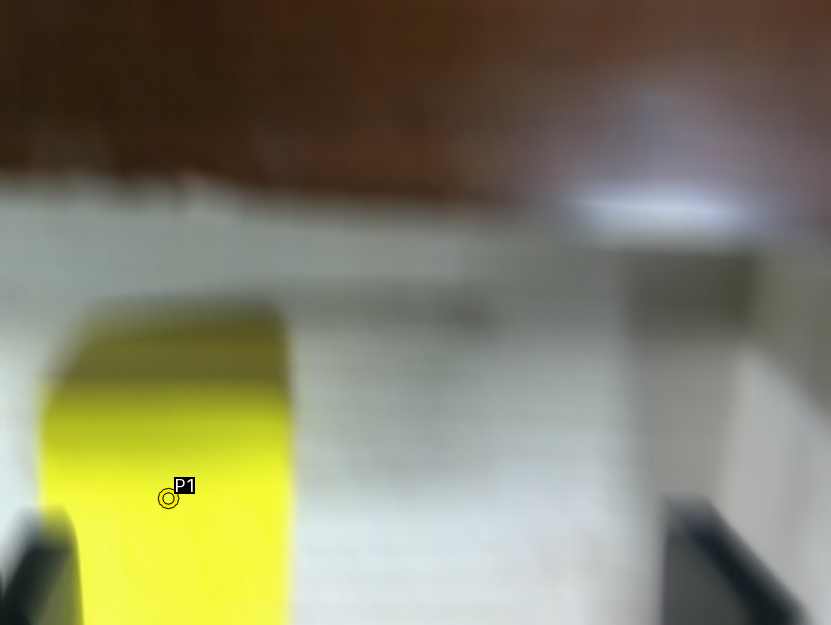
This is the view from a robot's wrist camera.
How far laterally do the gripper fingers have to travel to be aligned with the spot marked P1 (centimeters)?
Left: 3.6 cm.
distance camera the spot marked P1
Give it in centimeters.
18.9 cm.
